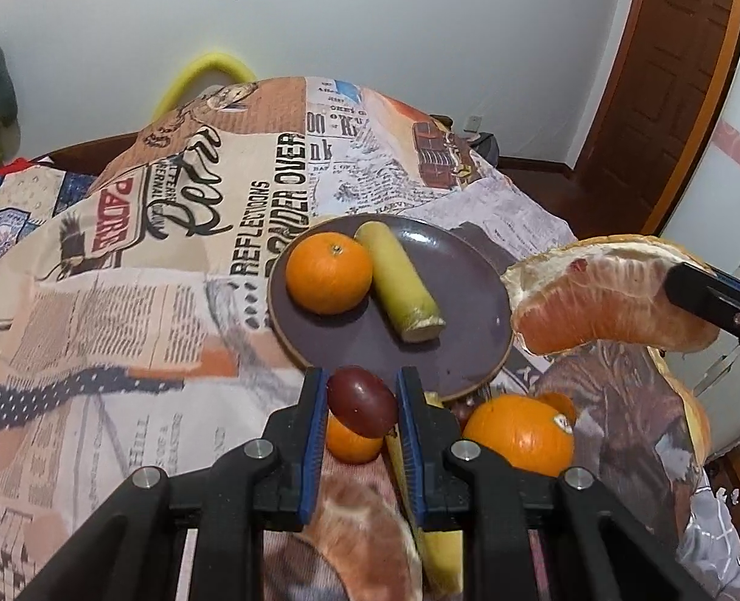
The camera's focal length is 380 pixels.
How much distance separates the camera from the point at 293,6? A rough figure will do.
about 106 centimetres
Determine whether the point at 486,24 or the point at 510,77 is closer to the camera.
the point at 486,24
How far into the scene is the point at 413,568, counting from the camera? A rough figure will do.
about 15 centimetres
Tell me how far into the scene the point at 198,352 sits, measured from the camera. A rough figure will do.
about 23 centimetres
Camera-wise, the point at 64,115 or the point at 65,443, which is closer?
the point at 65,443
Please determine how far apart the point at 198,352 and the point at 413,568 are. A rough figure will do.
about 19 centimetres
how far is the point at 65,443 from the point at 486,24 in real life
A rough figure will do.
about 193 centimetres
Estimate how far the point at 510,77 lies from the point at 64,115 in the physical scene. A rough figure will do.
about 207 centimetres
